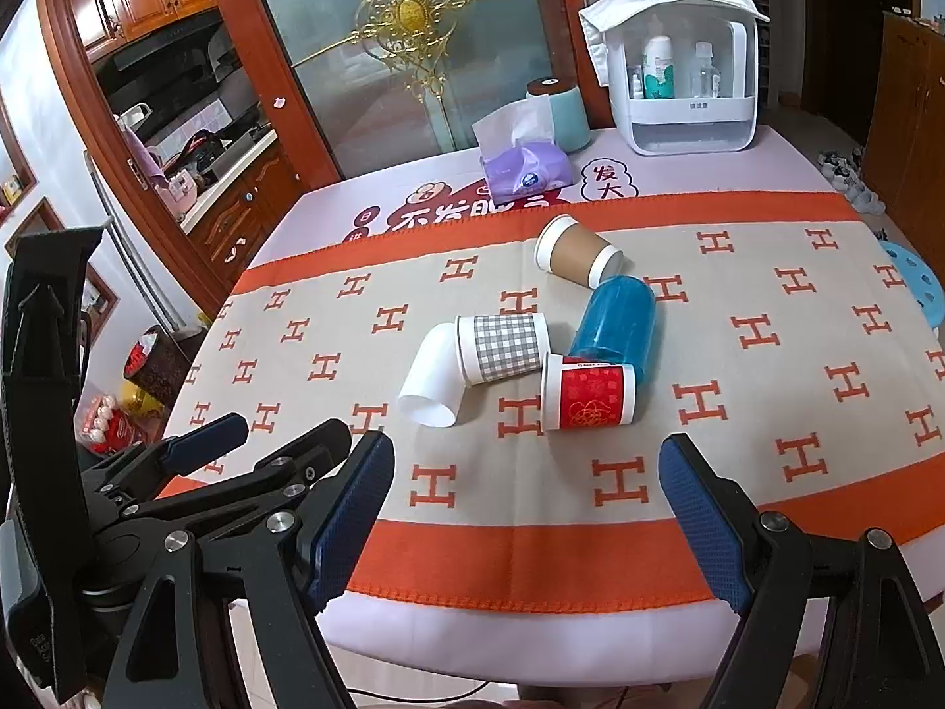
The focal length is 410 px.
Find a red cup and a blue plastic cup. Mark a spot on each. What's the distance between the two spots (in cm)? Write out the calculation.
Red cup: pixel (583, 394), depth ≈ 33.6 cm
Blue plastic cup: pixel (616, 328), depth ≈ 37.0 cm
Gap across the image ≈ 6.6 cm
Depth gap = 37.0 − 33.6 = 3.4 cm
Total distance = √(gap across the image² + depth gap²) = √(6.6² + 3.4²) = 7.4 cm
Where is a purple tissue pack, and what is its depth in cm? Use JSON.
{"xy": [528, 168], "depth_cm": 62.0}
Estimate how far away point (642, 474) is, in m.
0.337
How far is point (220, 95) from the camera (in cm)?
166.9
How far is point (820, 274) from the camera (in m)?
0.431
